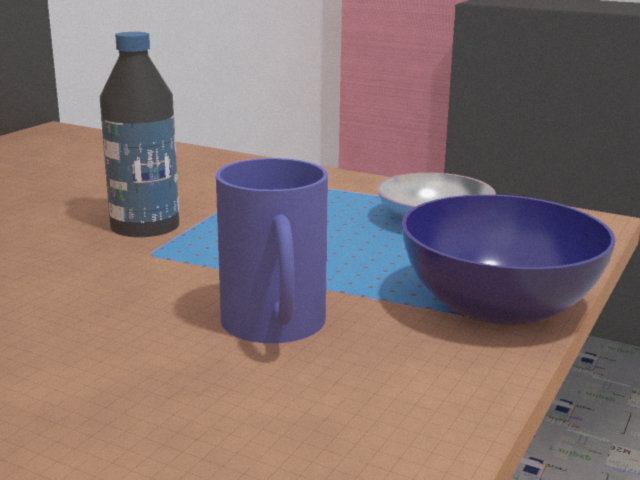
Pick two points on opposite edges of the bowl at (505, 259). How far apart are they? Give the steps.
Actual size ≈ 13.9 cm
Edges: (408, 255), (606, 265)
Size in pixels = √((606 − 408)² + (265 − 255)²) = 198 px
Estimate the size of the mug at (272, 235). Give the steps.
Actual size ≈ 13.8 cm
Edges: (272, 158), (272, 343)
Size in pixels = 343 − 158 = 185 px
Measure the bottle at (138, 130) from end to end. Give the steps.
Actual size ≈ 18.4 cm
Edges: (130, 32), (147, 236)
Size in pixels = √((147 − 130)² + (236 − 32)²) = 205 px
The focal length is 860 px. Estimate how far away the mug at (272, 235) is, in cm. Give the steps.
Distance from the camera = focal length × actual size / size in pixels = 860 × 13.8 / 185 = 64.2 cm
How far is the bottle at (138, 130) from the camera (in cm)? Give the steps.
Distance from the camera = focal length × actual size / size in pixels = 860 × 18.4 / 205 = 77.2 cm
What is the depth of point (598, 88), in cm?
206.5
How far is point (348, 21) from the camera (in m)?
2.607
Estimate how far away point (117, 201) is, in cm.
79.4
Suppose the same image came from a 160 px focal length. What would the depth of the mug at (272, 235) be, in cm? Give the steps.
Distance from the camera = focal length × actual size / size in pixels = 160 × 13.8 / 185 = 11.9 cm
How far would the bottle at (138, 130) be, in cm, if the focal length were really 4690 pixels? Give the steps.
Distance from the camera = focal length × actual size / size in pixels = 4690 × 18.4 / 205 = 421.0 cm
